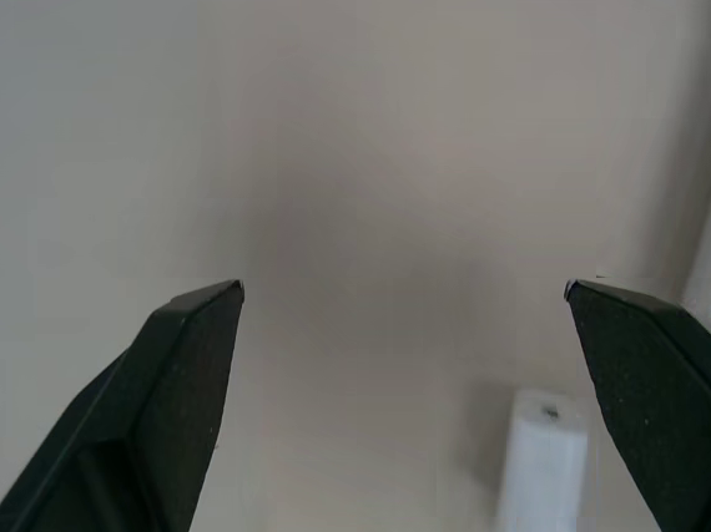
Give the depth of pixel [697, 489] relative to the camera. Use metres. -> 0.066 m
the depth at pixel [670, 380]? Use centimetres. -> 7.0 cm
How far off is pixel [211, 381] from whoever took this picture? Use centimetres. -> 8.3 cm
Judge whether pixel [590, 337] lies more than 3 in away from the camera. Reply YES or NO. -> YES
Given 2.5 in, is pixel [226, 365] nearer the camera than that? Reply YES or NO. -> NO
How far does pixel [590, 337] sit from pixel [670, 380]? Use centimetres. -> 2.6 cm
